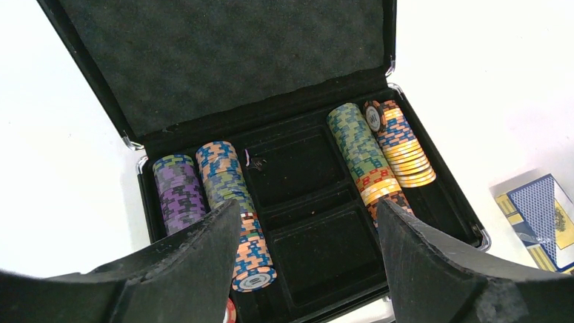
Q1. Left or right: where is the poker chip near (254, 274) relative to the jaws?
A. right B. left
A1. B

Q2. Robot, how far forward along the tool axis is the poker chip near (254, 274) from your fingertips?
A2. 0.023m

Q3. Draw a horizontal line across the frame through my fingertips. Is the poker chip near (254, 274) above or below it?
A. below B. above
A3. A

